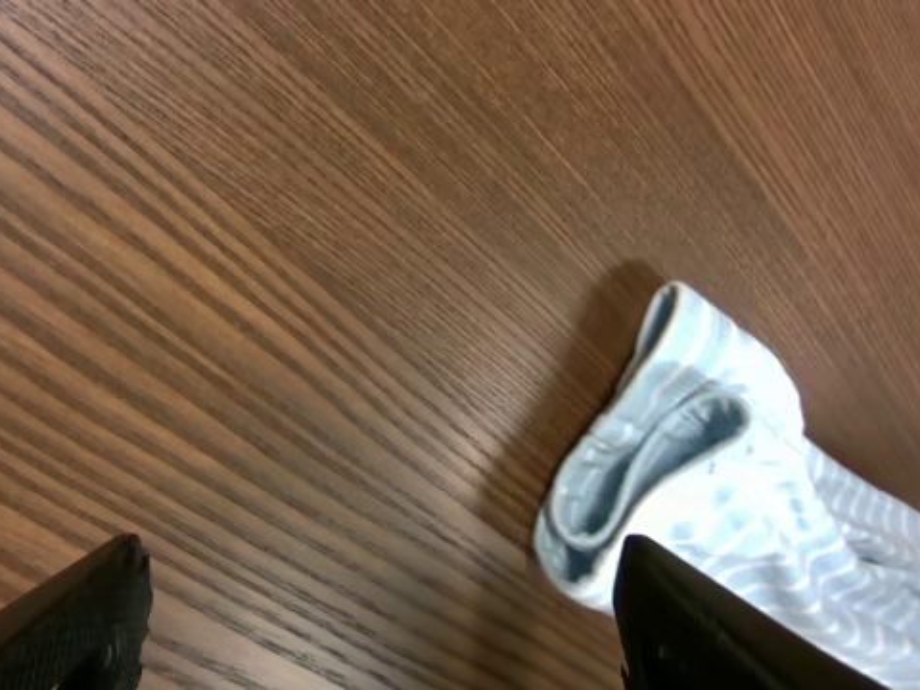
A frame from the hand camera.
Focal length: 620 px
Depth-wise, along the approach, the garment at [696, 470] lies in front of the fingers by ten centimetres.
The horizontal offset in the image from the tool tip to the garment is eleven centimetres to the right.
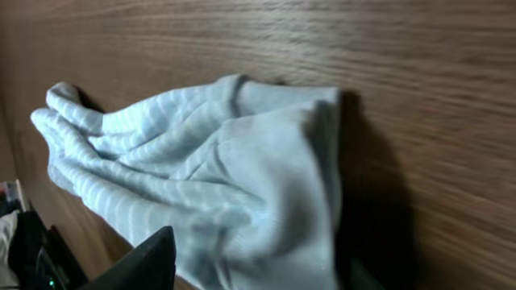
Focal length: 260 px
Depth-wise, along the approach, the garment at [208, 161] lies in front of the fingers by two centimetres.
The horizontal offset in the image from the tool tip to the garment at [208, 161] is two centimetres to the left.
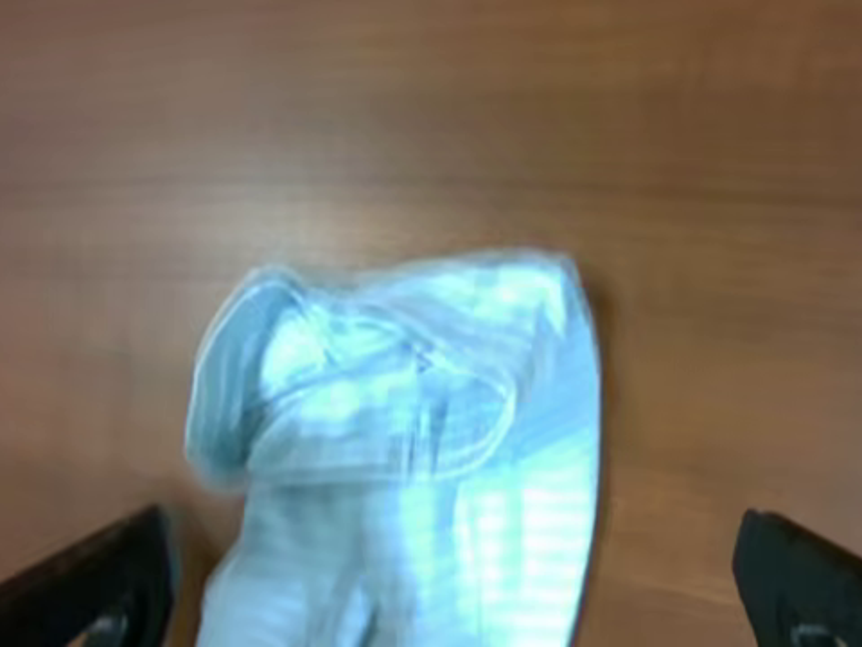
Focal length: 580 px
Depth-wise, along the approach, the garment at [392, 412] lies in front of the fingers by fifteen centimetres.
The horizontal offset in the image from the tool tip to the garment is three centimetres to the left.
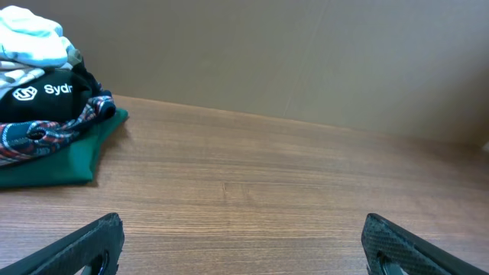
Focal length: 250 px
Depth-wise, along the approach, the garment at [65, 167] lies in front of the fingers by nineteen centimetres.
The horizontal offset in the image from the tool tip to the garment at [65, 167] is twenty-two centimetres to the left.
